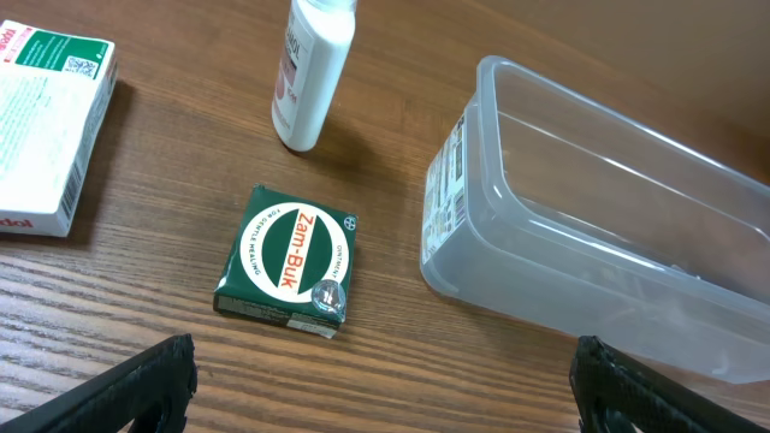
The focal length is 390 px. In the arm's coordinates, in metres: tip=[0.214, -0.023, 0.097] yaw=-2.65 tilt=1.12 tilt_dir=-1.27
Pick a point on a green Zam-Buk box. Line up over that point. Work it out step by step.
Green Zam-Buk box: pixel (284, 283)
Spot straight below the gripper: (292, 420)
Error right in the image ≈ -0.017 m
Error up in the image ≈ 0.055 m
Image right, in the arm's axes = (cos(yaw), sin(yaw)) = (cos(-2.65), sin(-2.65)) = (-0.882, -0.472)
Image up, in the arm's axes = (-sin(yaw), cos(yaw)) = (0.472, -0.882)
Move = error right × image right + error up × image up = -0.017 × (-0.882, -0.472) + 0.055 × (0.472, -0.882) = (0.041, -0.040) m
New position = tip + move = (0.214, -0.023) + (0.041, -0.040) = (0.255, -0.063) m
Length of the move = √(0.041² + (-0.040)²) = 0.057 m
Lined up to begin with (within 0.02 m)? 0.057 ≥ 0.02, so no
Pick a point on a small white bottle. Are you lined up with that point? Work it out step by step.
Small white bottle: pixel (292, 107)
Spot straight below the gripper: (292, 420)
Error right in the image ≈ -0.032 m
Error up in the image ≈ 0.168 m
Image right, in the arm's axes = (cos(yaw), sin(yaw)) = (cos(-2.65), sin(-2.65)) = (-0.882, -0.472)
Image up, in the arm's axes = (-sin(yaw), cos(yaw)) = (0.472, -0.882)
Move = error right × image right + error up × image up = -0.032 × (-0.882, -0.472) + 0.168 × (0.472, -0.882) = (0.108, -0.133) m
New position = tip + move = (0.214, -0.023) + (0.108, -0.133) = (0.322, -0.156) m
Length of the move = √(0.108² + (-0.133)²) = 0.171 m
Lined up (within 0.02 m)? 0.171 ≥ 0.02, so no
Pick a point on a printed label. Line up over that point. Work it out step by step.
Printed label: pixel (442, 212)
Spot straight below the gripper: (292, 420)
Error right in the image ≈ 0.064 m
Error up in the image ≈ 0.109 m
Image right, in the arm's axes = (cos(yaw), sin(yaw)) = (cos(-2.65), sin(-2.65)) = (-0.882, -0.472)
Image up, in the arm's axes = (-sin(yaw), cos(yaw)) = (0.472, -0.882)
Move = error right × image right + error up × image up = 0.064 × (-0.882, -0.472) + 0.109 × (0.472, -0.882) = (-0.005, -0.126) m
New position = tip + move = (0.214, -0.023) + (-0.005, -0.126) = (0.209, -0.149) m
Length of the move = √((-0.005)² + (-0.126)²) = 0.126 m
Lined up to begin with (within 0.02 m)? 0.126 ≥ 0.02, so no
